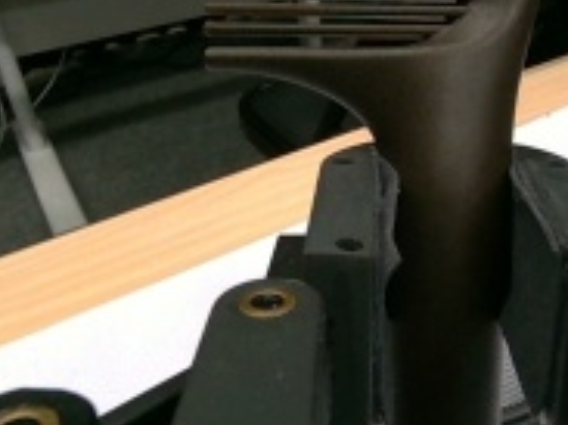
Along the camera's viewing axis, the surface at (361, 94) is 96 mm out.
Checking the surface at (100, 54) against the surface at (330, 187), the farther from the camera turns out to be the surface at (100, 54).
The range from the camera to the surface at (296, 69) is 98 mm.
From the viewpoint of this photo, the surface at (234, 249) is 419 mm away.
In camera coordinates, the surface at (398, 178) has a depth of 98 mm.
